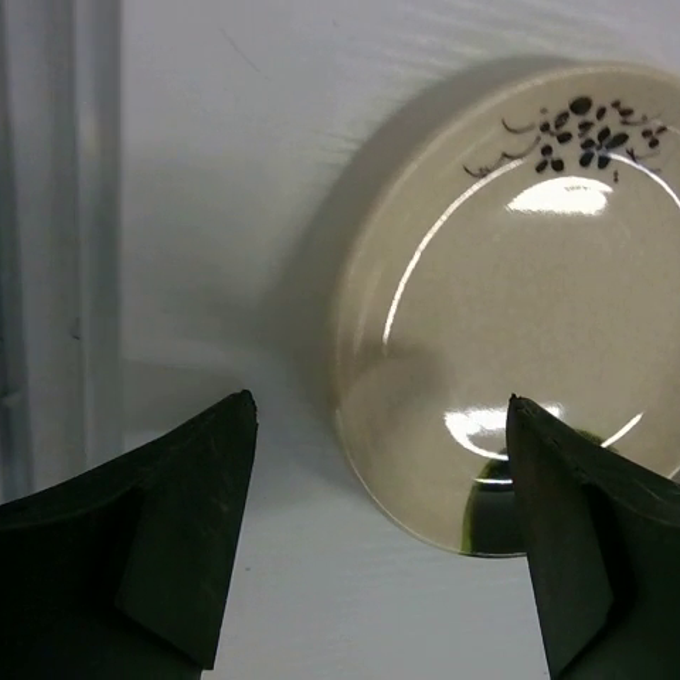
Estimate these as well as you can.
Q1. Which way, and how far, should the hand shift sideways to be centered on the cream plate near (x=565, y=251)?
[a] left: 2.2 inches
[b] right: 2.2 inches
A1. [b] right: 2.2 inches

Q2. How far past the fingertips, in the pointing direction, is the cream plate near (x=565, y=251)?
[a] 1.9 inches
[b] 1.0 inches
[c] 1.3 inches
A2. [a] 1.9 inches

